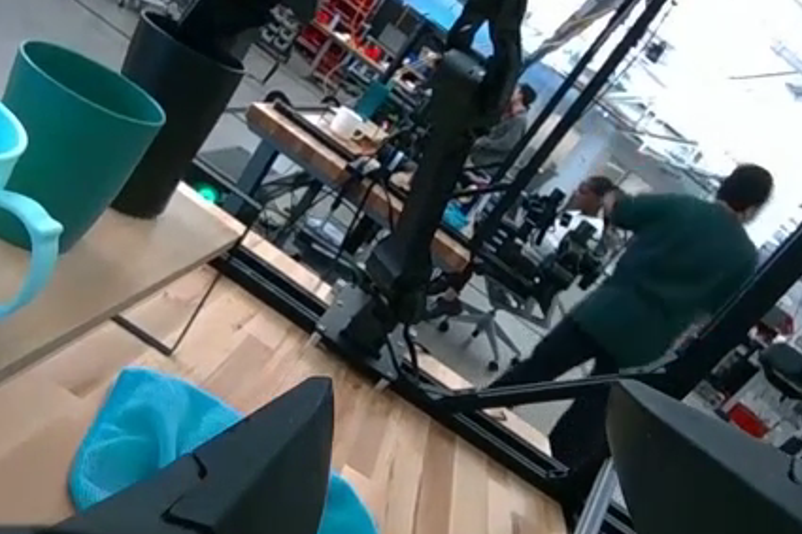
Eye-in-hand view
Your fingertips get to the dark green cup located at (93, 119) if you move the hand 185 mm left, 37 mm up and 233 mm forward.
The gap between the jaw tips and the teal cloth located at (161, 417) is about 435 mm.
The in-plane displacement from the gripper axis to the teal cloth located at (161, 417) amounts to 220 mm left and 193 mm down.
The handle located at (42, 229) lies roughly 218 mm from the fingertips.
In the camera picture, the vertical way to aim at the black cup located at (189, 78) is up.
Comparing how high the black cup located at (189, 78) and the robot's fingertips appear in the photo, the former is higher.
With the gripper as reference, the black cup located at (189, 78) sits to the left.
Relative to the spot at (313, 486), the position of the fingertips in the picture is higher.
